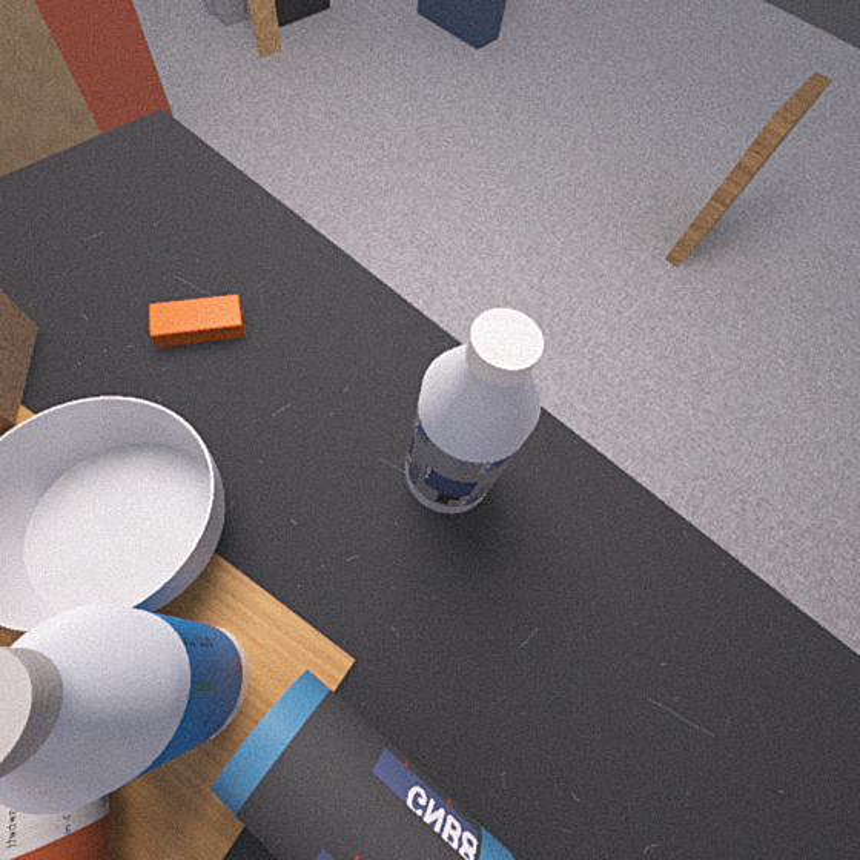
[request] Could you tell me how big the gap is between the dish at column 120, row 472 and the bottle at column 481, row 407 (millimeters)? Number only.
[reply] 109
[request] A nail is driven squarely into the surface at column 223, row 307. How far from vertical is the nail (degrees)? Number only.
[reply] 0
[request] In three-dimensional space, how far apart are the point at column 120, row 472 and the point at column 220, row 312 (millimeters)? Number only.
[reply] 129
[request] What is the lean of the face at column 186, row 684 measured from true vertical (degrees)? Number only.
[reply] 0
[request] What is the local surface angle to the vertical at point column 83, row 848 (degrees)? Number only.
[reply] 28
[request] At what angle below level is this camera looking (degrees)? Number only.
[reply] 63
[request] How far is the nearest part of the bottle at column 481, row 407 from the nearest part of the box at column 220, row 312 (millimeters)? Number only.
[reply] 152
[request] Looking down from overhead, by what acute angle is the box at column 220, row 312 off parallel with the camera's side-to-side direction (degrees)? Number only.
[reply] 15
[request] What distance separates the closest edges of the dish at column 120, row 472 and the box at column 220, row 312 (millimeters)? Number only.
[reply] 74
